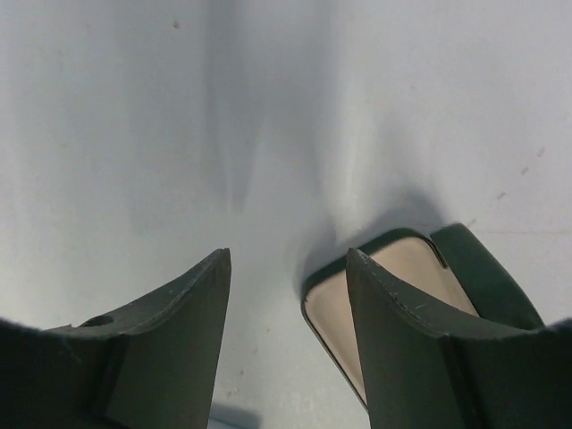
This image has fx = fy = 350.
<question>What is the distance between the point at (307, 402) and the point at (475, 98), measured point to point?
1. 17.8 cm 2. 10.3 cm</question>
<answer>1</answer>
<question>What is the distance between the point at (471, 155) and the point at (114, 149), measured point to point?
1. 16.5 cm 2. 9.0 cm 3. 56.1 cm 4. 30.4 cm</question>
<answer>1</answer>
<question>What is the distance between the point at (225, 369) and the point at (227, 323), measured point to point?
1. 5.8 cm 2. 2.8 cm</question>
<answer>2</answer>
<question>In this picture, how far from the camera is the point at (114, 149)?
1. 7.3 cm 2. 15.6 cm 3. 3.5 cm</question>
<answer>2</answer>
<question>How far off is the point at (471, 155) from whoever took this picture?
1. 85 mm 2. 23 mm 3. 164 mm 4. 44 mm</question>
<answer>3</answer>
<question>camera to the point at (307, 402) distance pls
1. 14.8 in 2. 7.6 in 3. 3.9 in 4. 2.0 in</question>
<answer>2</answer>
